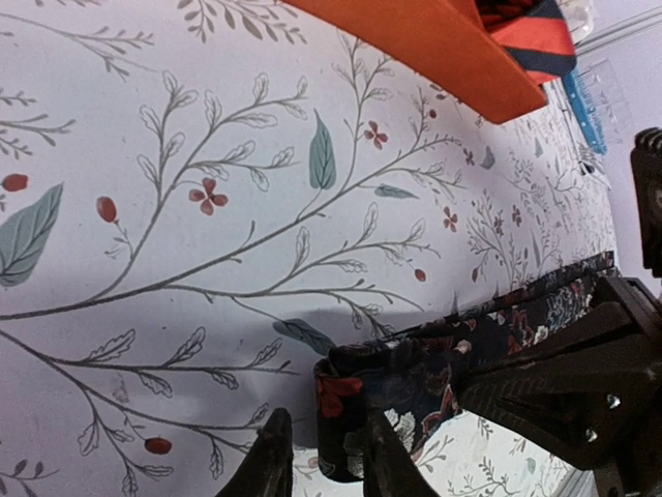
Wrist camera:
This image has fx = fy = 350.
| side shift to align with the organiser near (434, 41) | right: 5.7 cm |
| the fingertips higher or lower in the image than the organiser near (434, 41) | lower |
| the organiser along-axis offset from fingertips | 13.3 cm |
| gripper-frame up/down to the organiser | up: 11.5 cm |
